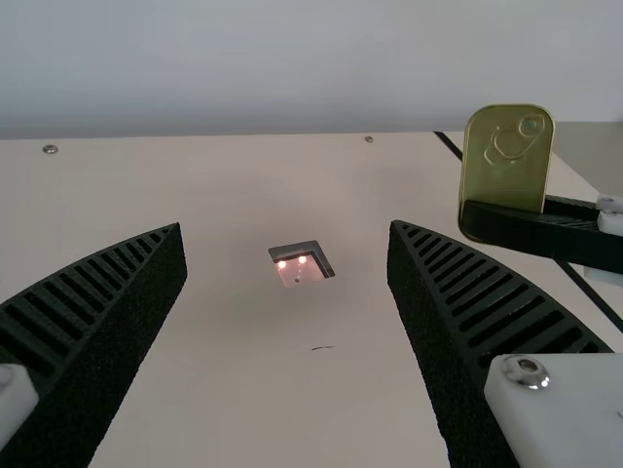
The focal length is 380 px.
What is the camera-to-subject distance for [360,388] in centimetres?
34.0

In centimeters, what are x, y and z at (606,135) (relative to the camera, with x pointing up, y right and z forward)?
(25.0, 79.6, 101.3)

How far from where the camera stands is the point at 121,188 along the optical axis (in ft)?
1.355

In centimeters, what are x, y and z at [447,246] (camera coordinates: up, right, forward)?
(-0.5, 4.0, 11.2)

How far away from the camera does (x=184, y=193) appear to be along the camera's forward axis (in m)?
0.434

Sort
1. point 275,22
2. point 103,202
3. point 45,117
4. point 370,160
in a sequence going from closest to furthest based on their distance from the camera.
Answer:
point 103,202, point 45,117, point 275,22, point 370,160

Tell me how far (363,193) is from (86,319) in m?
0.463

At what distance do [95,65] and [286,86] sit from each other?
0.254 meters

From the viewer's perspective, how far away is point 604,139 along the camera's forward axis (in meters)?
0.984

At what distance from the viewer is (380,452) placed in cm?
30.8

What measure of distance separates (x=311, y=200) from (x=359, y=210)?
0.218ft

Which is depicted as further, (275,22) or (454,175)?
(454,175)

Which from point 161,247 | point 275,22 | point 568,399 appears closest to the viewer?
point 568,399

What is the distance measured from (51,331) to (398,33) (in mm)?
636

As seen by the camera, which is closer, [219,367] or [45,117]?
[219,367]

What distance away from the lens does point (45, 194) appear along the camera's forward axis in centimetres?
37.9

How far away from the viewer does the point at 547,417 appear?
5.9cm

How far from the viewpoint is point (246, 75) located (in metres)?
0.530

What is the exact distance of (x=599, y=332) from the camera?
0.476 metres

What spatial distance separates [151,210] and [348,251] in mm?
223

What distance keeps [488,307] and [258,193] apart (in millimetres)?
401

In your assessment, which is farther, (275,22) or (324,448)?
(275,22)

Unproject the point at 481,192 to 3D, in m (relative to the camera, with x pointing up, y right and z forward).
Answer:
(0.024, 0.114, 0.254)
